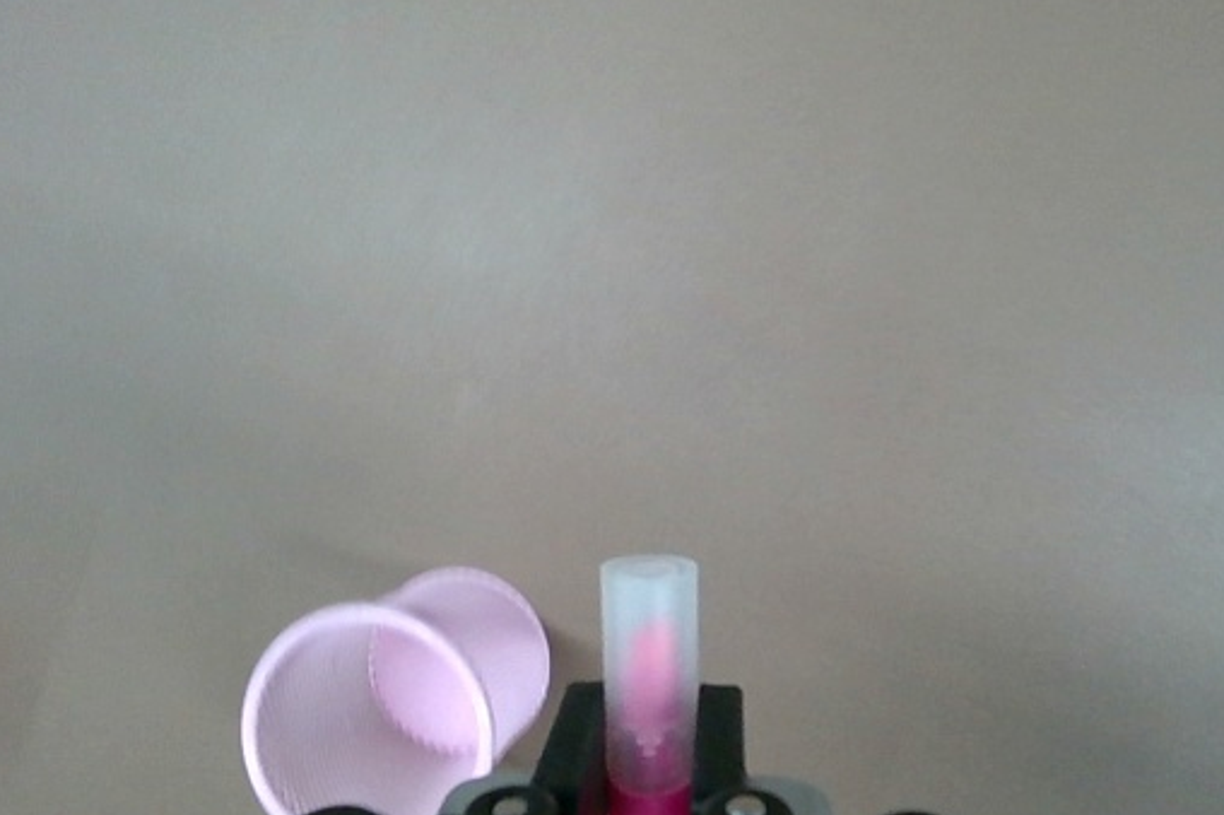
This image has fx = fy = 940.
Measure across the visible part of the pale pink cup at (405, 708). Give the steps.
Real size ≈ 12.1 cm
Endpoints: (247, 764), (548, 659)
Apparent size = √((548 - 247)² + (764 - 659)²) = 319 px
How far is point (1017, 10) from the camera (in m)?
0.396
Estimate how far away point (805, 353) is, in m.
0.405
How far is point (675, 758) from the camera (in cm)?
15.3
